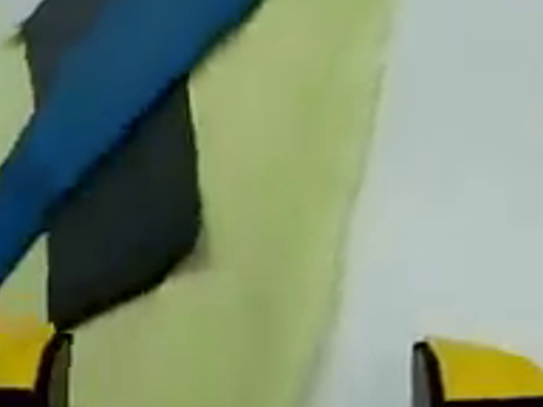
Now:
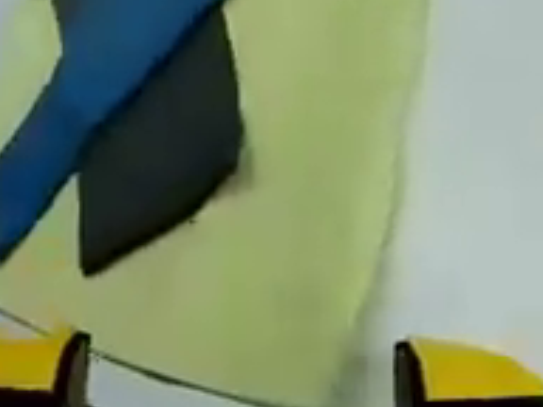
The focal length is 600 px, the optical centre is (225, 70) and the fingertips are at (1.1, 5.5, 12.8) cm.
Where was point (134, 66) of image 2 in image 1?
[103, 132]
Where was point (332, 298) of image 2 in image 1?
[283, 374]
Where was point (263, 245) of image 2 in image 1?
[220, 319]
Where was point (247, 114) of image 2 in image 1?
[205, 194]
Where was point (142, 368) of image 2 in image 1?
out of view
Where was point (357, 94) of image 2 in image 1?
[311, 180]
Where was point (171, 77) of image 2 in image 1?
[139, 143]
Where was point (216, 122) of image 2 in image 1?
[178, 198]
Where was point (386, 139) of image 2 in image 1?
[336, 232]
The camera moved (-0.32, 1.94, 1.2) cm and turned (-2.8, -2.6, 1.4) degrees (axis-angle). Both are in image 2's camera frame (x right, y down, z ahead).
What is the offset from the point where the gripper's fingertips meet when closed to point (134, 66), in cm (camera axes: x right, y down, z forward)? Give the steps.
In image 1: (103, 132)
Lens distortion: small
With the camera's turn undone = (103, 132) rotated by (2.8, 2.6, -1.4) degrees = (133, 105)
Disparity in y = 105 - 66 = 39 px
Pixels from centre = 105 - 70 = 35 px
Depth = (focal length * move down - pixels from centre * move ahead) / disparity = (600 * 1.94 - 35 * 1.2) / 39 = (1164 - 42) / 39 = 1122 / 39 = 28.8 cm
Right of the camera = (x - centre x) * depth / focal length = (134 - 225) * 28.8 / 600 = -4.4 cm
Down from the camera = (y - centre y) * depth / focal length = (66 - 70) * 28.8 / 600 = -0.2 cm
Offset = (right, down, depth) - fingertips = (-4.4, -0.2, 28.8) - (1.1, 5.5, 12.8) = (-5.5, -5.7, 16.0) cm
Would the fingertips close on that exact spot? no
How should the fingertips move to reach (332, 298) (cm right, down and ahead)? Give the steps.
In image 1: (283, 374)
Lens distortion: too large to triangulate
Depth ~ 14.2 cm
Right of the camera ~ 2.7 cm
Down from the camera ~ 5.8 cm
Offset = (right, down, depth) - fingertips = (2.7, 5.8, 14.2) - (1.1, 5.5, 12.8) = (1.6, 0.3, 1.4) cm
Would the fingertips close on that exact spot? maybe
